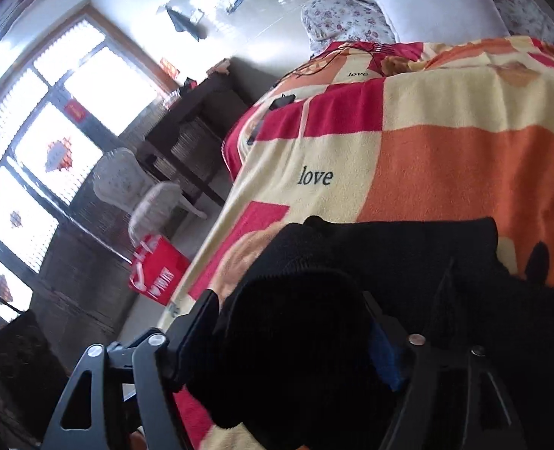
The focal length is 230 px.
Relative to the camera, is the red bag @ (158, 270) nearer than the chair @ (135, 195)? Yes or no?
yes
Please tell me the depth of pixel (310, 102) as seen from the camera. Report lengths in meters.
The camera sees pixel (310, 102) at a depth of 0.290 m.
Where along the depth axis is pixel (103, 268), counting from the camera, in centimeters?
The z-distance from the camera to pixel (103, 268) is 177.1 cm.
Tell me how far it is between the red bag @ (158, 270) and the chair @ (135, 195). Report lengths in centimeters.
The actual distance between the red bag @ (158, 270) and the chair @ (135, 195) is close to 87.0 cm.
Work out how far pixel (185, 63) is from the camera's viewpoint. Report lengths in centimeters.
Measured from the camera, pixel (185, 63) is 170.2 cm away.
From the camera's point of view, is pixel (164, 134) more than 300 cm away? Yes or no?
no
